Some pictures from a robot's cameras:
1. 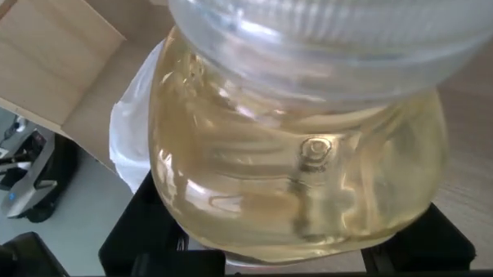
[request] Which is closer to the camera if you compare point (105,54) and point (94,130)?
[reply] Point (94,130)
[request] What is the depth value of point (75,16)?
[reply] 712mm
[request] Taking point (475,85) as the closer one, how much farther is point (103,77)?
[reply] 419mm
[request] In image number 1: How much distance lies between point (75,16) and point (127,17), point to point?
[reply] 142mm
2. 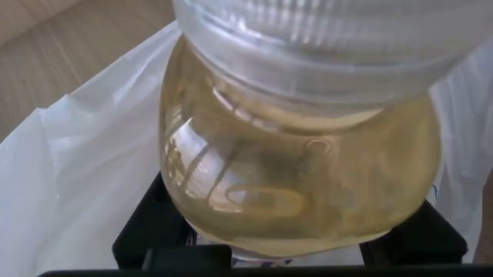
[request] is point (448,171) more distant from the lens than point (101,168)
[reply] No
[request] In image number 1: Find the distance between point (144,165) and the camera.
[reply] 460mm
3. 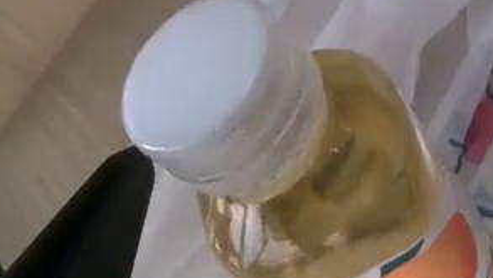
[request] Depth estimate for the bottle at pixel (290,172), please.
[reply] 119mm
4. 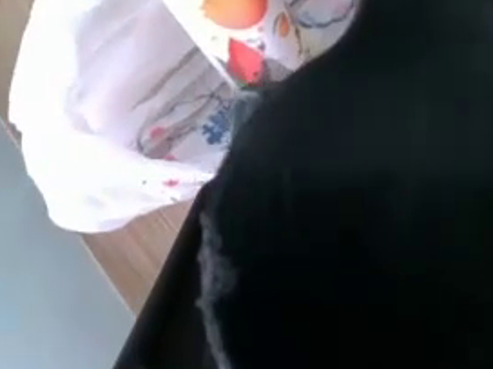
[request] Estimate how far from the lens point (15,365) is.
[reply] 1405mm
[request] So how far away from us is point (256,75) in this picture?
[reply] 418mm
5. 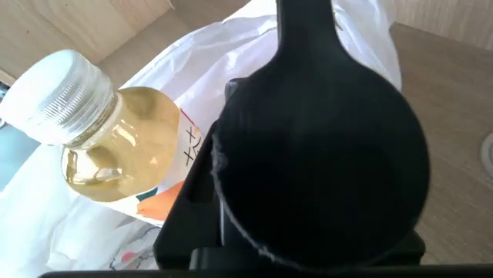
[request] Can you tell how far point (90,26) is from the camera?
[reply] 492mm
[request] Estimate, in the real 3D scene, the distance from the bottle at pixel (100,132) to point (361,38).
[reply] 137mm
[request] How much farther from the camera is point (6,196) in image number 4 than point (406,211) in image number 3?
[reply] 1555mm
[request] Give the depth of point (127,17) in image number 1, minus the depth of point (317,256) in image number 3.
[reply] 670mm
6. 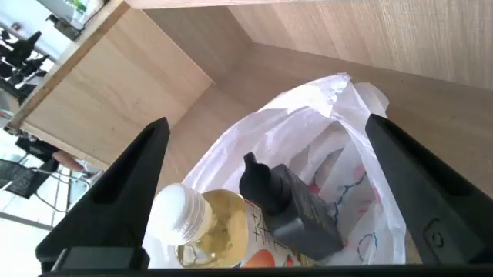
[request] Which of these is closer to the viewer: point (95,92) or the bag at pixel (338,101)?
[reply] The bag at pixel (338,101)
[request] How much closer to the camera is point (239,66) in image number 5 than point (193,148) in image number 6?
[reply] 296mm
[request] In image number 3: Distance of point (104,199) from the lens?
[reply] 104mm
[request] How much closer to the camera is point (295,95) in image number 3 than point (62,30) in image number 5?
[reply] 360mm
